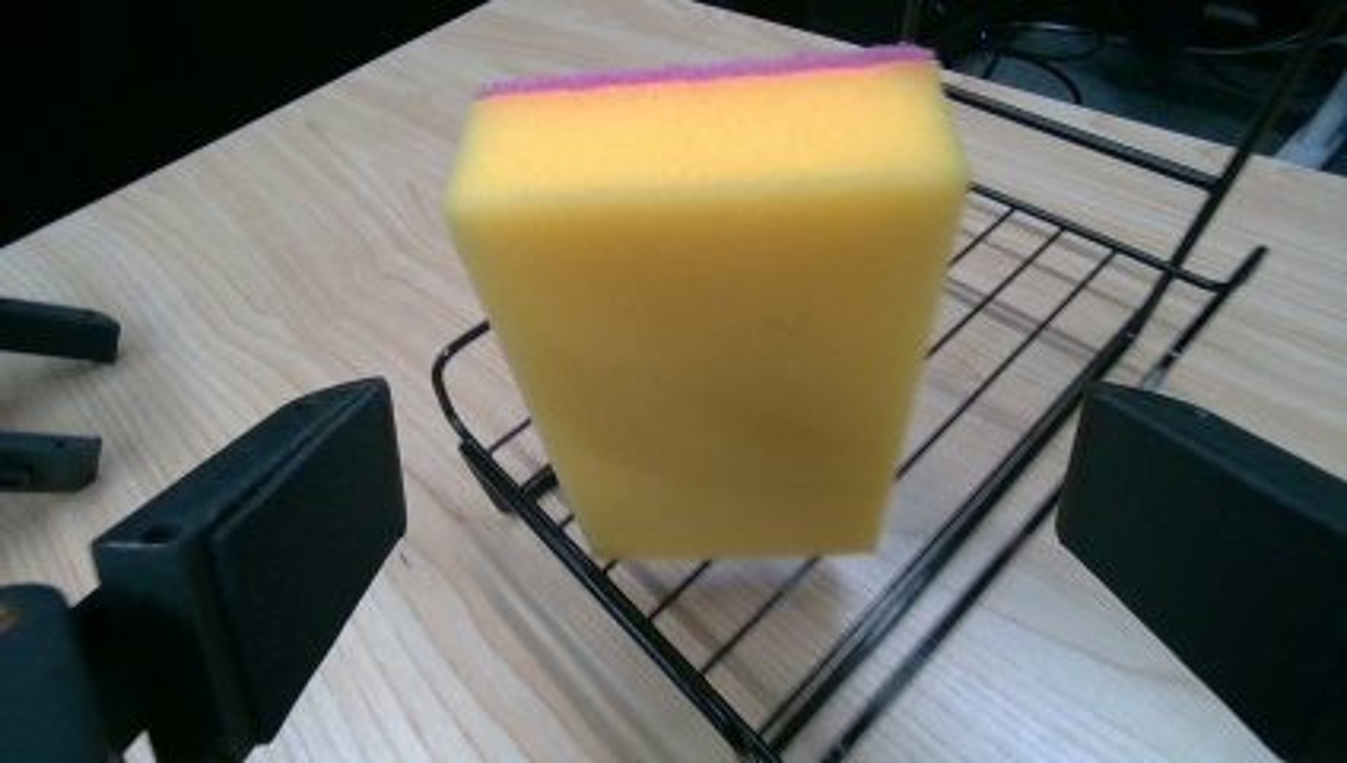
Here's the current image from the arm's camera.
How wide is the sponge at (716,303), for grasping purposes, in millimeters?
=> 67 millimeters
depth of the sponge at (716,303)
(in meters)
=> 0.103 meters
